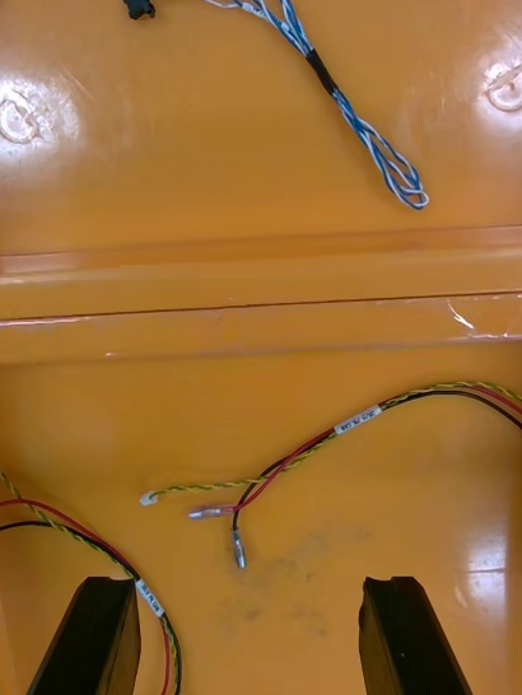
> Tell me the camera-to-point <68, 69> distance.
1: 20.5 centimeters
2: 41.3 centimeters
1: 20.5 centimeters
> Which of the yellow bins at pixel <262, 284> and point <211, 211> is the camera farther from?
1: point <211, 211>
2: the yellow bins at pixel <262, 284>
1: point <211, 211>
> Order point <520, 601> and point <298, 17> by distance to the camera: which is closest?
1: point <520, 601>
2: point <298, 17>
2: point <298, 17>
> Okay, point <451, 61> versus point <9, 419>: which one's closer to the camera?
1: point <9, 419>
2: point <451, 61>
2: point <451, 61>
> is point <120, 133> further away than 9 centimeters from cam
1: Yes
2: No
1: Yes
